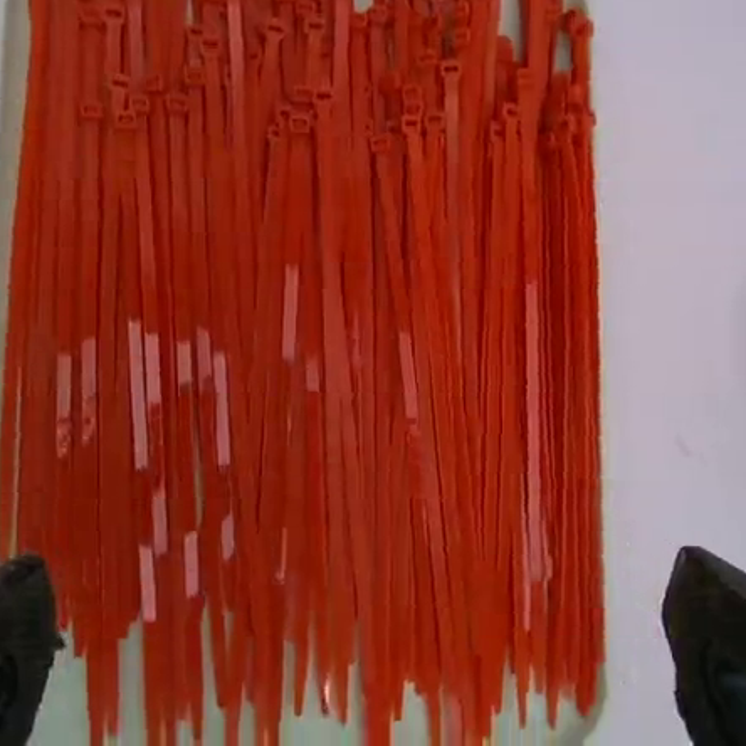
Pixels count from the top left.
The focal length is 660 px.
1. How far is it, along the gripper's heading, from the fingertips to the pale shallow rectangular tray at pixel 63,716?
Approx. 9.4 cm.
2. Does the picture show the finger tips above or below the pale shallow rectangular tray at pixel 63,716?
The finger tips appear above the pale shallow rectangular tray at pixel 63,716 in the picture.
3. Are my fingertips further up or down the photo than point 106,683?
In the photo, the fingertips appear further up.
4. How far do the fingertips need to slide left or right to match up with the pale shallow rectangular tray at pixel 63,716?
11.6 cm to the left or so.
